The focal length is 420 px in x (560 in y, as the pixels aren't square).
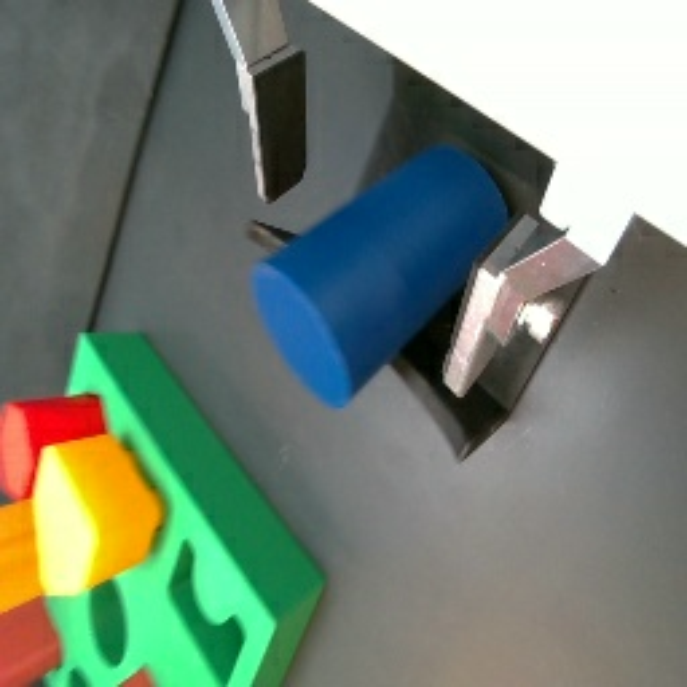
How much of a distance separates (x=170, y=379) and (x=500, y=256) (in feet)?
0.94

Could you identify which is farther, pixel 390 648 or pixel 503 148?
pixel 390 648

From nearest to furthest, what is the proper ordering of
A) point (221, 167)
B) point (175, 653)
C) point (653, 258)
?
1. point (653, 258)
2. point (175, 653)
3. point (221, 167)

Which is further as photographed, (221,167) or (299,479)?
(221,167)

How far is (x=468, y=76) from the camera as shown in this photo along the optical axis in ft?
0.24

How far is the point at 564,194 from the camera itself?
0.09m

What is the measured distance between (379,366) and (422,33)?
8.6 cm

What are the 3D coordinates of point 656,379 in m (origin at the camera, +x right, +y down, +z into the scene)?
(0.133, 0.010, 0.172)

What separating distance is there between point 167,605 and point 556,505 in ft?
0.77

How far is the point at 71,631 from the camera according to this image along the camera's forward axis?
340mm

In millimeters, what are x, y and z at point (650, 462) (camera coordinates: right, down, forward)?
(131, 36, 173)

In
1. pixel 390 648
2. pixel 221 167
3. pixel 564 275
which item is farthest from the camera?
pixel 221 167

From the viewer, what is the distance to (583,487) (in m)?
0.19

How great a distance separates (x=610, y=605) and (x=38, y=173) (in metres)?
0.45

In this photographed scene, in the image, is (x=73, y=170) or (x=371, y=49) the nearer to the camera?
(x=371, y=49)

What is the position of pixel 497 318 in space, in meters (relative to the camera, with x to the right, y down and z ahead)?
(0.046, -0.006, 0.118)

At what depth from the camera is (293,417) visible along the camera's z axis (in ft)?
0.90

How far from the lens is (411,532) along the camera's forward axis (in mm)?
232

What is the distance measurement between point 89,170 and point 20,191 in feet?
0.19

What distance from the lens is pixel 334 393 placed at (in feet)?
0.47

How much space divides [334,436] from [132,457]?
0.467ft

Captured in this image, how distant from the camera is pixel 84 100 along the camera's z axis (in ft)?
1.10

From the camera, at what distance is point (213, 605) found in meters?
0.25
